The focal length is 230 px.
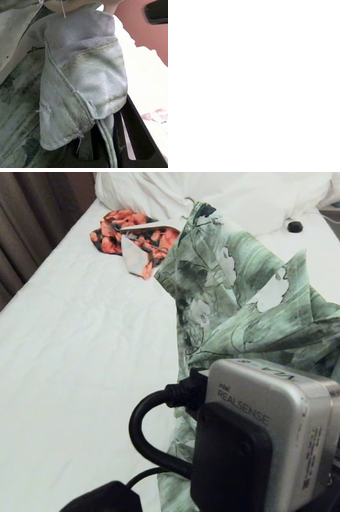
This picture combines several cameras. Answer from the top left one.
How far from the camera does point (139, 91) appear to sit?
3.322 feet

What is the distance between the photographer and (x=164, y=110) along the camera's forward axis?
1.02 meters

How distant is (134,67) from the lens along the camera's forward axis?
3.550 feet

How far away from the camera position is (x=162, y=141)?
3.062 feet

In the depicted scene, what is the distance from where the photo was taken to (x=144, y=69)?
3.643 ft

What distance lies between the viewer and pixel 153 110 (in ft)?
3.22
